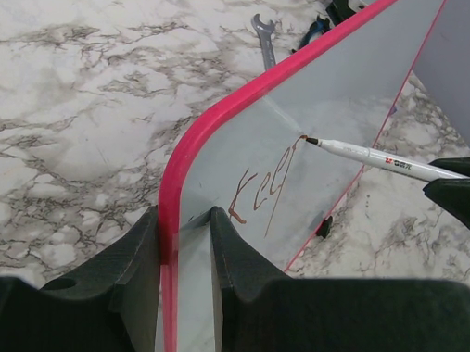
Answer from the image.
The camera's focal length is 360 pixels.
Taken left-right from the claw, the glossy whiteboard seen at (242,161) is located 23 mm to the right.
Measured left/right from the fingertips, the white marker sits 104 mm to the right.
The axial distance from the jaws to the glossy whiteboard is 18 mm.
